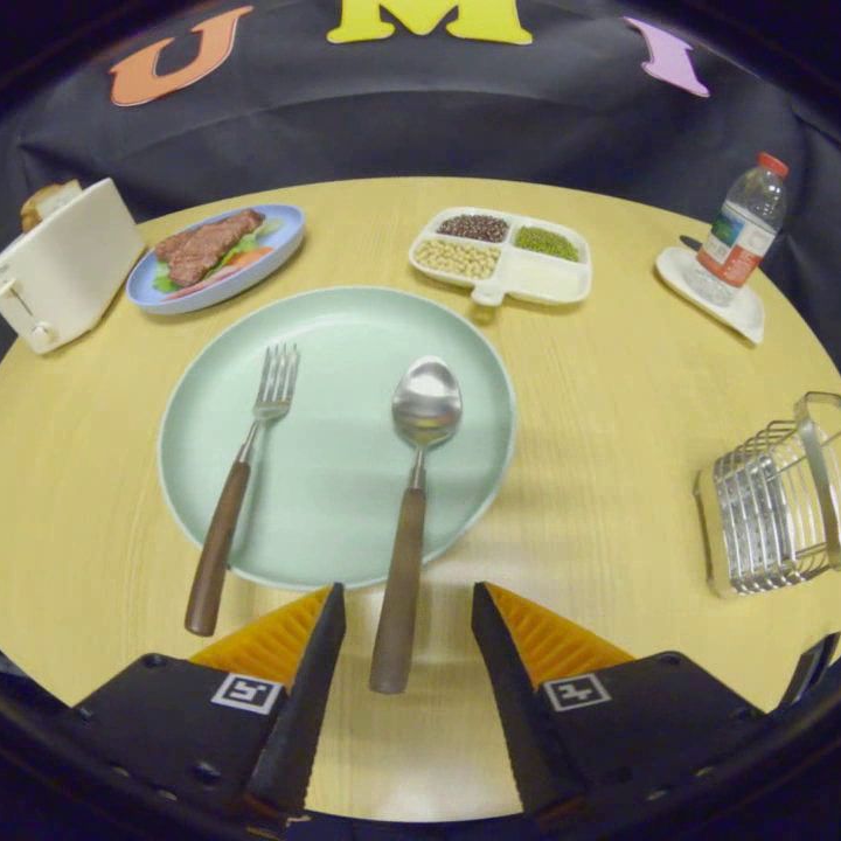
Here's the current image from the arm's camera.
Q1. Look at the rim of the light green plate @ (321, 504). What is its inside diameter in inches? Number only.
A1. 7.9

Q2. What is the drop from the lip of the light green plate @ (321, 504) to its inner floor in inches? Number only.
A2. 0.8

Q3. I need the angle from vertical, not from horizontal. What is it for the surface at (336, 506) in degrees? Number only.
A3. 86

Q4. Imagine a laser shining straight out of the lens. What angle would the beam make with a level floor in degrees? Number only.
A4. 60

